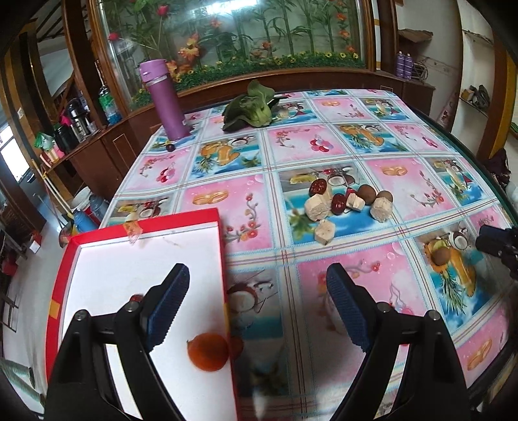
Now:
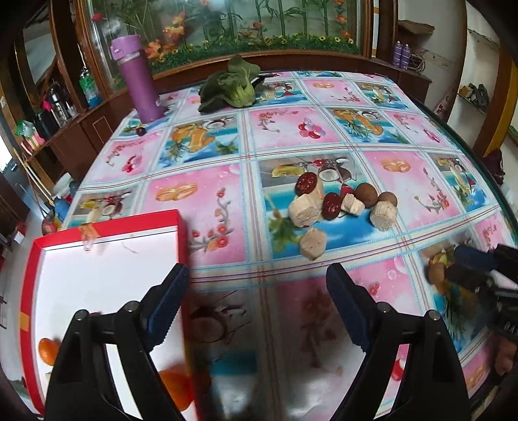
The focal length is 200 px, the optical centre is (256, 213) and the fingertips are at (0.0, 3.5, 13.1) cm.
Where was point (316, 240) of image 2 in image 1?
[326, 228]
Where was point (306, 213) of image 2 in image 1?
[318, 208]
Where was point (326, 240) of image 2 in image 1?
[335, 229]
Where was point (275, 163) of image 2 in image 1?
[292, 173]
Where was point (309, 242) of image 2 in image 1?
[321, 230]
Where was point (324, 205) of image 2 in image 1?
[333, 203]
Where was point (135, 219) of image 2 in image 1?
[179, 216]
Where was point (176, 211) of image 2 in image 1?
[216, 209]
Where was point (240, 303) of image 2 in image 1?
[268, 279]
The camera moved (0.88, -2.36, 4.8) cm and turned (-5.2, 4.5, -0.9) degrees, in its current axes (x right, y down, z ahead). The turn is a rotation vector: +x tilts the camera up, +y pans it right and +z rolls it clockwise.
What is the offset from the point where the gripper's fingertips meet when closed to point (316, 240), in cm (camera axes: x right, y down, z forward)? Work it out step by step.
Match in image 1: (326, 228)
Lens distortion: small
Without the rotation = (326, 228) rotated by (5.2, -4.5, 0.9) degrees = (309, 211)
Shift in y = 211 - 240 = -29 px
Pixels from centre = 211 - 213 = -2 px
Depth = (focal length * move down - pixels from centre * move ahead) / shift = (200 * (-2.36) - (-2) * 4.8) / (-29) = (-472 - (-9.6)) / (-29) = -462.4 / (-29) = 15.9 cm
Right of the camera = (x - centre x) * depth / focal length = (316 - 256) * 15.9 / 200 = 4.8 cm
Down from the camera = (y - centre y) * depth / focal length = (240 - 213) * 15.9 / 200 = 2.1 cm
From the fingertips = (right, down, depth) - fingertips = (4.8, 2.1, 15.9) - (0.0, 3.5, 13.1) = (4.8, -1.4, 2.8) cm
Between the fingers? no
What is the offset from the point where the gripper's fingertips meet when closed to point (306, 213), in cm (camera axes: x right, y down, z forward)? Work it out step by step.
Match in image 1: (318, 208)
Lens distortion: small
Without the rotation = (318, 208) rotated by (5.2, -4.5, 0.9) degrees = (302, 191)
Shift in y = 191 - 213 = -22 px
Pixels from centre = 191 - 213 = -22 px
Depth = (focal length * move down - pixels from centre * move ahead) / shift = (200 * (-2.36) - (-22) * 4.8) / (-22) = (-472 - (-105.6)) / (-22) = -366.4 / (-22) = 16.7 cm
Right of the camera = (x - centre x) * depth / focal length = (306 - 256) * 16.7 / 200 = 4.2 cm
Down from the camera = (y - centre y) * depth / focal length = (213 - 213) * 16.7 / 200 = 0.0 cm
From the fingertips = (right, down, depth) - fingertips = (4.2, 0.0, 16.7) - (0.0, 3.5, 13.1) = (4.2, -3.5, 3.6) cm
Between the fingers? no
